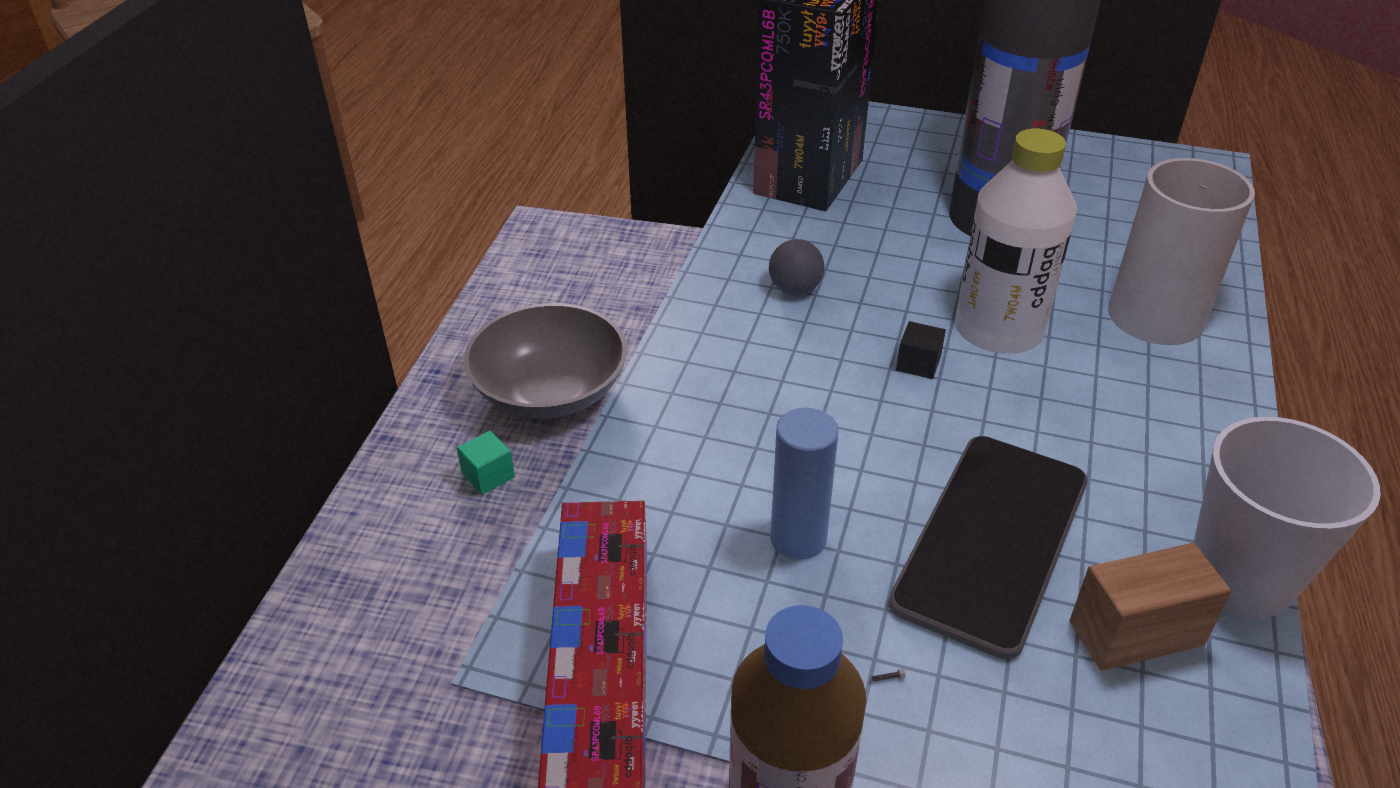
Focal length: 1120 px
The depth of the bottle located at (1017, 248) is seven hundred two millimetres.
The cylinder located at (803, 482) sits five hundred eighty-three millimetres from the camera.
The cube located at (486, 462) has a depth from the camera of six hundred fifty-three millimetres.
